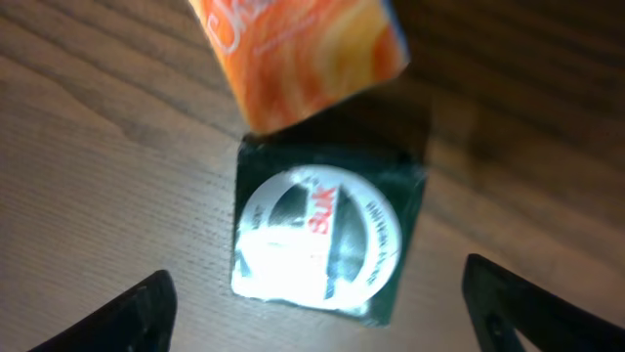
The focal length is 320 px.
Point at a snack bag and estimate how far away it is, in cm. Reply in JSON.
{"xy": [307, 50], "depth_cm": 8.7}
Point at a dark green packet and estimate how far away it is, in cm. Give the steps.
Pixel: (328, 203)
Opposite edges: (235, 225), (409, 242)
Size in the image = sqrt((409 - 235)**2 + (242 - 225)**2) = 175 px
True size ~ 6.1 cm
Distance = focal length * true size / size in the image = 320 * 6.1 / 175 = 11.2 cm
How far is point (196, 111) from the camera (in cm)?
12.9
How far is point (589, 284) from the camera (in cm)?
12.8
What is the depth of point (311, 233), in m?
0.111
